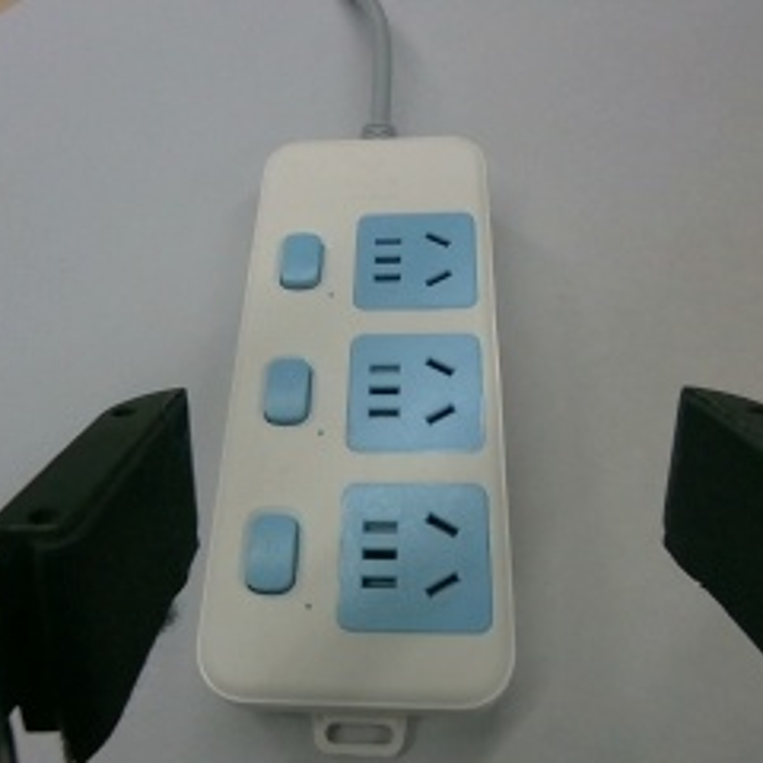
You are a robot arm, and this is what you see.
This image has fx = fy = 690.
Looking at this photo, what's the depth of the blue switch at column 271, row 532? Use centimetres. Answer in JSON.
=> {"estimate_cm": 16.7}
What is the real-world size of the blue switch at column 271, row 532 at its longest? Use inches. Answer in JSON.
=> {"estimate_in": 0.7}
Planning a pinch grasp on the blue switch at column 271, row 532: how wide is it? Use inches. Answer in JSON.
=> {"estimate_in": 0.5}
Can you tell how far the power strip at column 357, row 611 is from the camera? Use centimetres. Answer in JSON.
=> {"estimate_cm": 15.8}
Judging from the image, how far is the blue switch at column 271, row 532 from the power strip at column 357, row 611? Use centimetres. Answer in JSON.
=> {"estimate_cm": 2.8}
